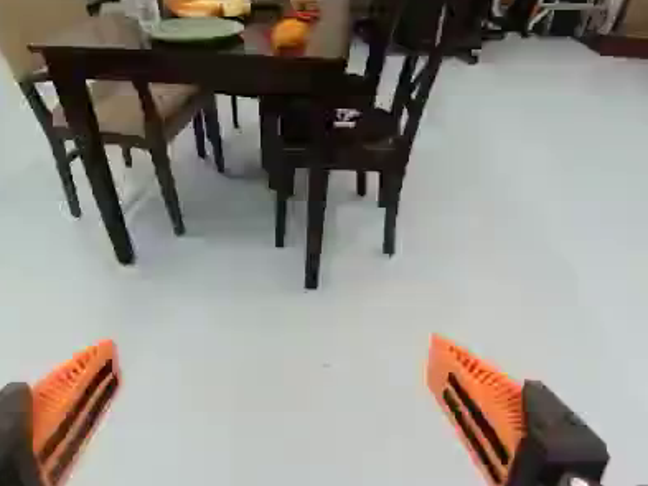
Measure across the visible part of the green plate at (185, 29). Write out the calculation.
True size ≈ 22.8 cm
Edge pixels: (150, 31), (243, 28)
Size in the image = √((243 - 150)² + (31 - 28)²) = 93 px
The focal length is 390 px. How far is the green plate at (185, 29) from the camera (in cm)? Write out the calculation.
Depth = focal length · true size / size in the image = 390 · 22.8 / 93 = 95.6 cm
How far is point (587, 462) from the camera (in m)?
0.107
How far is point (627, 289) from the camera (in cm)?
132.4
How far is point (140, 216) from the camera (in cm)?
162.8
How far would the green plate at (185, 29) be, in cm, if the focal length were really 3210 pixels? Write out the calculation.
Depth = focal length · true size / size in the image = 3210 · 22.8 / 93 = 787.0 cm
